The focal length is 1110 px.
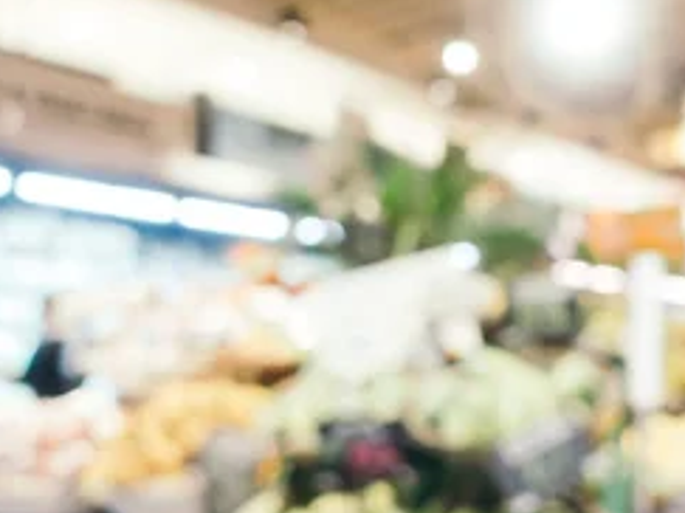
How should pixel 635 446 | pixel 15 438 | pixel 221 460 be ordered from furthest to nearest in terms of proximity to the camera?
1. pixel 15 438
2. pixel 221 460
3. pixel 635 446

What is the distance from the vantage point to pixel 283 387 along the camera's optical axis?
394 cm

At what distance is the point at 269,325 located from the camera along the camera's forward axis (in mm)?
3953

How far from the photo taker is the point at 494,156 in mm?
10187

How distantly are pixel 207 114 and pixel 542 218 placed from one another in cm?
468

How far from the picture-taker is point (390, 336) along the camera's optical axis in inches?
123

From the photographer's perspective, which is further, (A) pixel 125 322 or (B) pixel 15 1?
(B) pixel 15 1

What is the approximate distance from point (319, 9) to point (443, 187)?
15.5 ft

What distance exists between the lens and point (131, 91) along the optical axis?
745 cm

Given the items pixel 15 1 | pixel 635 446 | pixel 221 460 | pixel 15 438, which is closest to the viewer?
pixel 635 446

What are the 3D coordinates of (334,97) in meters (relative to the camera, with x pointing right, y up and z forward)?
(-0.05, 1.27, 9.07)

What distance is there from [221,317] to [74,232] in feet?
13.3

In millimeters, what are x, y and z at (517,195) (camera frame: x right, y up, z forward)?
(586, 201, 3689)

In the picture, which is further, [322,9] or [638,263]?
[322,9]

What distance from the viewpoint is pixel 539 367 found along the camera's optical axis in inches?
130

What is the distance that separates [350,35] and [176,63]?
1509mm

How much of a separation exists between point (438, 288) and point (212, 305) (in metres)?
1.20

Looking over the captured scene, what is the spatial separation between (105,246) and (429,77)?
320cm

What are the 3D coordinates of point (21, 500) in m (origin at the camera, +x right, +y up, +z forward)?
(-1.16, -0.89, 4.10)

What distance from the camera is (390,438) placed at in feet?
10.3

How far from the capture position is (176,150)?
24.9ft

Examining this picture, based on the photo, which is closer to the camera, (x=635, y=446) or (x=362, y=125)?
(x=635, y=446)

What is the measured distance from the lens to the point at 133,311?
14.2 ft
